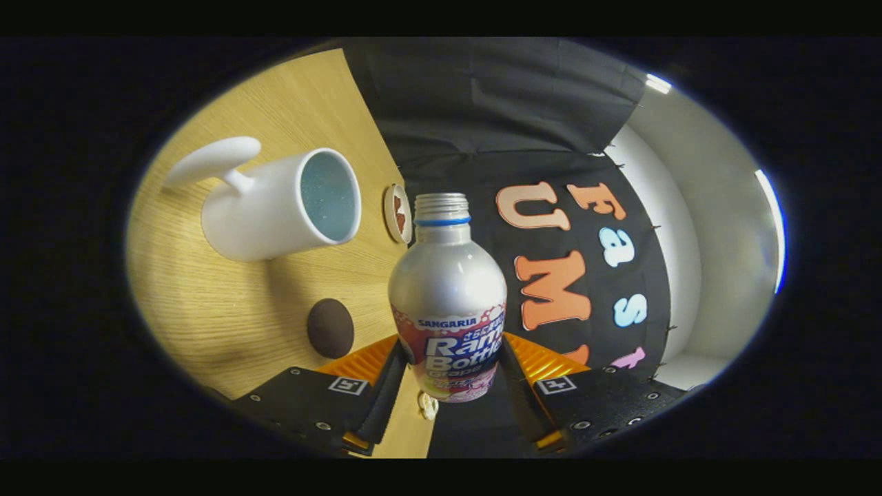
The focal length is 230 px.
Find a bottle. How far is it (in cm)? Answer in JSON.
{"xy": [448, 291], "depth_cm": 9.6}
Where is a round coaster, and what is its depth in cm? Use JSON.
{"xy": [396, 205], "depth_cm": 57.4}
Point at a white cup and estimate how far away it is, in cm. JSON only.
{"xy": [283, 211], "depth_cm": 8.4}
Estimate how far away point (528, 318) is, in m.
0.819
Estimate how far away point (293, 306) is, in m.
0.194
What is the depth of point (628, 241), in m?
0.819
